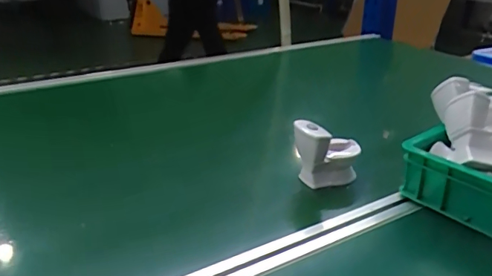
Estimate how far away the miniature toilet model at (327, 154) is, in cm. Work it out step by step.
Edges: (314, 122), (314, 189)
True size ≈ 10.2 cm
Size in the image = 189 − 122 = 67 px
Focal length ≈ 440 px
Distance from the camera = focal length × true size / size in the image = 440 × 10.2 / 67 = 67.0 cm
